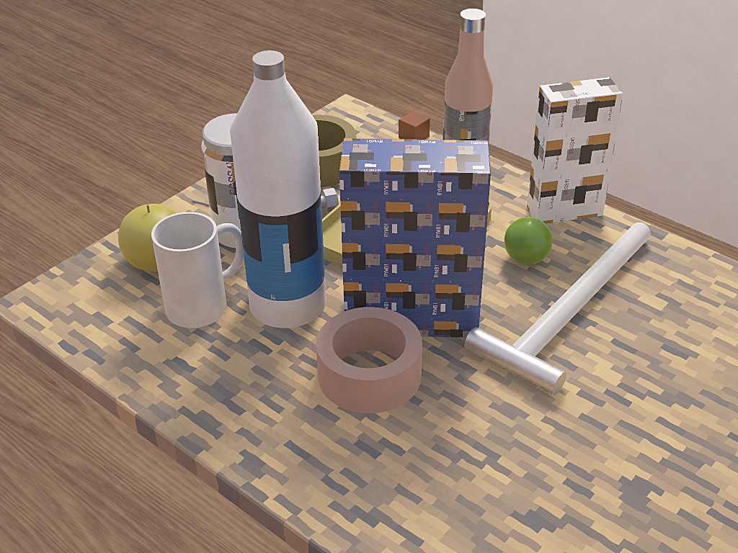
Prompt: how far is the mug at pixel (193, 267) from the ball at pixel (527, 240) in real life
Options: 0.60 m | 0.38 m
Response: 0.38 m

Prompt: Please tell me the depth of the surface at (235, 62) as seen from the camera.
Options: 6.25 m | 3.57 m | 2.04 m | 1.17 m
Response: 3.57 m

Prompt: Depth-wise, how much farther is the surface at (723, 9) than the hammer at pixel (555, 319)?
Options: 1.31 m | 0.69 m
Response: 1.31 m

Prompt: Find the distance between the box at pixel (573, 149) and the camera.
Options: 1.24 m | 0.70 m
Response: 1.24 m

